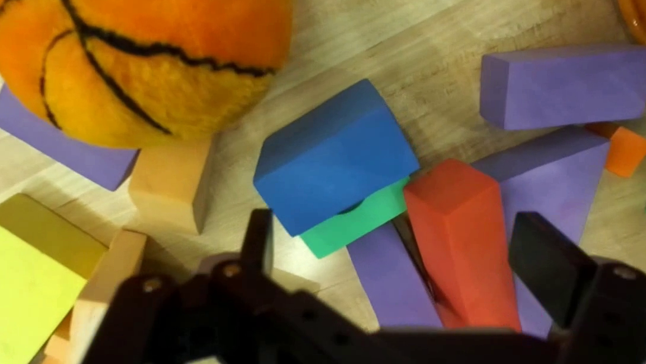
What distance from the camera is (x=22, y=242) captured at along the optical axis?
261mm

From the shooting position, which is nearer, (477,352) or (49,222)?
(477,352)

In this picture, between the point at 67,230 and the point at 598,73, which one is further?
the point at 67,230

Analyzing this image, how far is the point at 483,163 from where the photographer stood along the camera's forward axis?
0.918ft

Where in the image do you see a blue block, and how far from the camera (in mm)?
(337, 158), 203 mm

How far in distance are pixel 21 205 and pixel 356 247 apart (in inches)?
8.68

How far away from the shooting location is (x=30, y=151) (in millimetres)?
278

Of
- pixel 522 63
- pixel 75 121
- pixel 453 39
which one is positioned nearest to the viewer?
pixel 75 121

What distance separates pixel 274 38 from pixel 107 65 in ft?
0.231

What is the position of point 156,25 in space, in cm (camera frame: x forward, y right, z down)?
(15.3, -5.9, -5.6)

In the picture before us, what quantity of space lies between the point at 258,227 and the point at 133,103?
73 mm

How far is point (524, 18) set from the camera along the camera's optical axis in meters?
0.253

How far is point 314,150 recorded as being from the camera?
202 millimetres

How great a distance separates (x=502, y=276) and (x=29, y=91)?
0.253 metres

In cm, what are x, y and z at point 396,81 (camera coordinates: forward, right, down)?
(26.5, 4.5, -6.1)

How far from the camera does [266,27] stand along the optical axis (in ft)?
0.596

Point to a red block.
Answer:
[460, 244]

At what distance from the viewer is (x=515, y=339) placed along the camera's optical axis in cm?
9.4

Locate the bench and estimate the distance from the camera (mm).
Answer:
[402,25], 253 mm

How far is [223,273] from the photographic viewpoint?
11.2 centimetres
